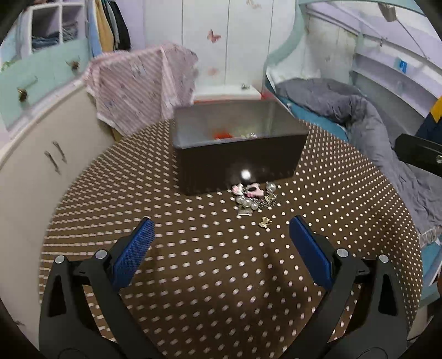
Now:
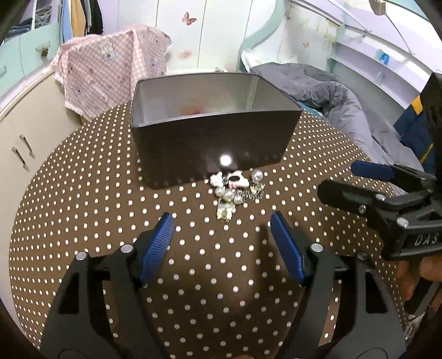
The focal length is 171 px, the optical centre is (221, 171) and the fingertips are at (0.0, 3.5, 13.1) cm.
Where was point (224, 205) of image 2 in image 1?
[243, 210]
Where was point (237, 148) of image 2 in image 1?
[256, 165]
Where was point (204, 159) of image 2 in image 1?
[228, 173]
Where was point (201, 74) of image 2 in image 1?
[227, 103]
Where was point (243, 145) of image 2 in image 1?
[261, 163]
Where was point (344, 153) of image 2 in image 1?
[355, 168]
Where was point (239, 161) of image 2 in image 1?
[257, 176]
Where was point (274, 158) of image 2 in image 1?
[287, 173]
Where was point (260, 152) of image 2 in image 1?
[274, 169]
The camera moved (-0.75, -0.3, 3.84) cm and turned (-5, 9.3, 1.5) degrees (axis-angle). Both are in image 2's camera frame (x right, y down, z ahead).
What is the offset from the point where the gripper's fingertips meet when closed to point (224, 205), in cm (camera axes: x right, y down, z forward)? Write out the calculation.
In image 1: (243, 210)
Lens distortion: too large to triangulate
Depth ~ 13.8 cm
Right of the camera = (x - centre x) * depth / focal length = (224 - 221) * 13.8 / 171 = 0.2 cm
Down from the camera = (y - centre y) * depth / focal length = (205 - 171) * 13.8 / 171 = 2.7 cm
From the fingertips = (right, down, depth) - fingertips = (0.2, 2.7, 13.8) - (0.0, 3.5, 13.1) = (0.2, -0.8, 0.7) cm
Between the fingers? maybe
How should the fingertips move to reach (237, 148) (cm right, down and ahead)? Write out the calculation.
In image 1: (256, 165)
Lens distortion: small
With the camera's turn undone = (256, 165) rotated by (5, -9.3, -1.5) degrees = (228, 150)
Disparity in x = 228 - 237 = -9 px, too small to triangulate
Depth ~ 13.8 cm
Right of the camera = (x - centre x) * depth / focal length = (237 - 221) * 13.8 / 171 = 1.3 cm
Down from the camera = (y - centre y) * depth / focal length = (148 - 171) * 13.8 / 171 = -1.9 cm
From the fingertips = (right, down, depth) - fingertips = (1.3, -1.9, 13.8) - (0.0, 3.5, 13.1) = (1.3, -5.4, 0.7) cm
Between the fingers? no
